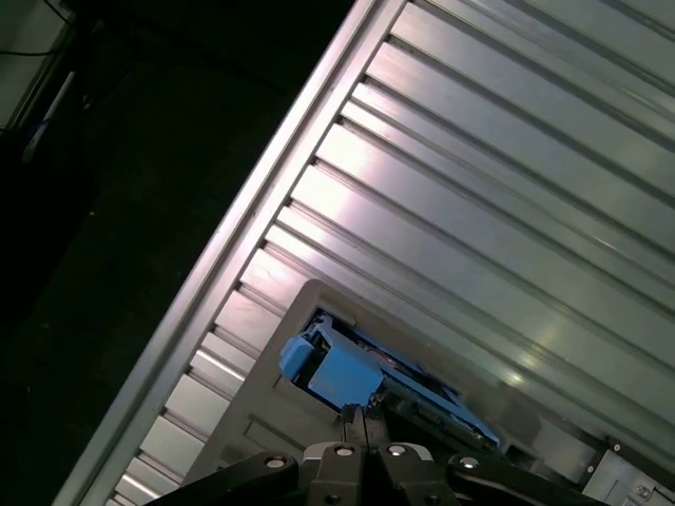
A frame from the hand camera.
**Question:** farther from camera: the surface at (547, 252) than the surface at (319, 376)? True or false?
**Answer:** True

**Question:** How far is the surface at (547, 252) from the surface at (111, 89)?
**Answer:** Approx. 1236 millimeters

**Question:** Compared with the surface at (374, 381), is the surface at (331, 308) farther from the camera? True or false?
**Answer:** True

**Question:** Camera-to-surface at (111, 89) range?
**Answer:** Approx. 1152 millimeters

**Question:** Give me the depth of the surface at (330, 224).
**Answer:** Approx. 340 millimeters

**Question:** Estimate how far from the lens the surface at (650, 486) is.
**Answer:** Approx. 287 millimeters

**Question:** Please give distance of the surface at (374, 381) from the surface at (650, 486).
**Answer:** Approx. 252 millimeters

